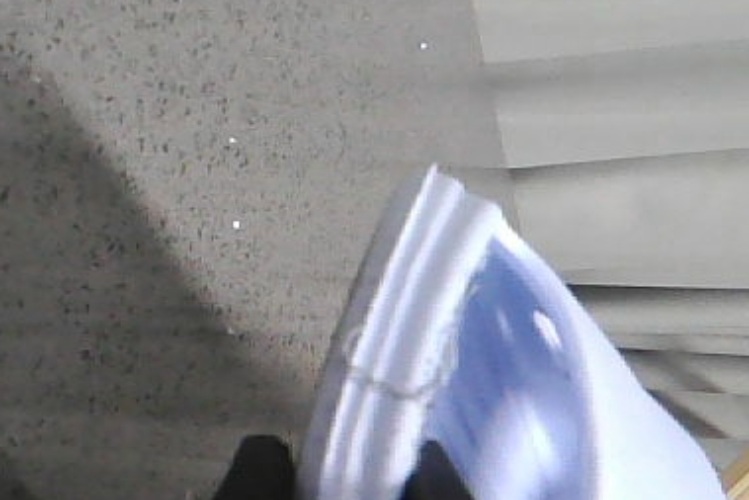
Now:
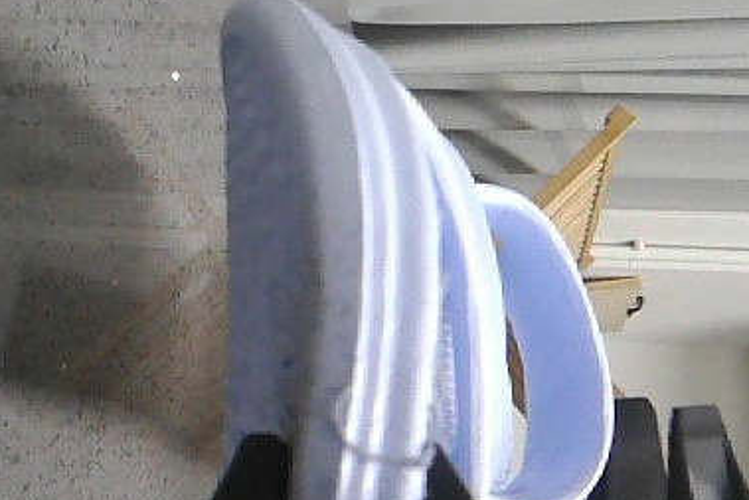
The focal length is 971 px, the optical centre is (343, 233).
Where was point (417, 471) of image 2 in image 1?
moved
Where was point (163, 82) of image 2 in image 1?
hidden
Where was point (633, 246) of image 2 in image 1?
out of view
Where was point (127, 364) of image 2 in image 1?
out of view
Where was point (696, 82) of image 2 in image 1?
out of view
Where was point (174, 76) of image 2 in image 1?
hidden
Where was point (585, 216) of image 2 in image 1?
out of view
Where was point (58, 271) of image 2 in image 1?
out of view
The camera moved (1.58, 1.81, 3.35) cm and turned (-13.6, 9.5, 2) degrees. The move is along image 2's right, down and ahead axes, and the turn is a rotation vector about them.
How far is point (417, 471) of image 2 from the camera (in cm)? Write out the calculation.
Match in image 1: it moved, so can't triangulate
Depth by eye ≈ 9.5 cm
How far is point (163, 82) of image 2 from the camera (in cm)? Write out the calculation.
Match in image 1: hidden, so can't triangulate
Depth by eye ≈ 42.7 cm
